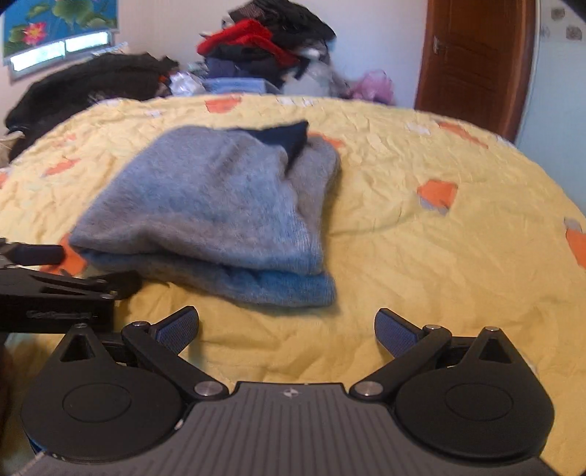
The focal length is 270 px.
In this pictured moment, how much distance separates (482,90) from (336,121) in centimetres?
223.4

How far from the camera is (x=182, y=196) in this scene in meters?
0.19

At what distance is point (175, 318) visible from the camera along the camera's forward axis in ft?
0.35

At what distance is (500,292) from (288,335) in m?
0.17

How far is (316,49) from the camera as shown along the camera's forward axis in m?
1.61

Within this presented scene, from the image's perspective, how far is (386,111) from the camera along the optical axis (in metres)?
0.58

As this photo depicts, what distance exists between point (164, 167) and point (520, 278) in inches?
12.87

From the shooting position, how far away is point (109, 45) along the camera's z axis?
161.5 centimetres

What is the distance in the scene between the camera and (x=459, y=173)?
0.33 meters

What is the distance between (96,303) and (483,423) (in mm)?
169

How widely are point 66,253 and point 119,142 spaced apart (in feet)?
0.97

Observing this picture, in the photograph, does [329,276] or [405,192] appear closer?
[329,276]

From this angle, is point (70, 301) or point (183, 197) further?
point (183, 197)

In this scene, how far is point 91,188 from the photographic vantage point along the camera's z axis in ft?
0.90

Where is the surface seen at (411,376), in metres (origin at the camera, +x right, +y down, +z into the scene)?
(0.032, 0.035, 0.061)

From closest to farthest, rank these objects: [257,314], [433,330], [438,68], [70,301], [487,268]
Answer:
[433,330]
[70,301]
[257,314]
[487,268]
[438,68]

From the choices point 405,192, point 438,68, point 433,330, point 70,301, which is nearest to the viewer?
point 433,330

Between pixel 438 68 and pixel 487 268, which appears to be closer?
pixel 487 268

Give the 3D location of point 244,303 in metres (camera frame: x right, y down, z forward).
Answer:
(-0.027, 0.035, 0.159)

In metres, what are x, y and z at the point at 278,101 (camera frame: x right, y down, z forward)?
(-0.027, -0.350, 0.600)

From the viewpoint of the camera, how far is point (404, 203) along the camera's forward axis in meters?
0.25

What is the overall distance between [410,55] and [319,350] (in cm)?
247.4

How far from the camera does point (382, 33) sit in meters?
1.66
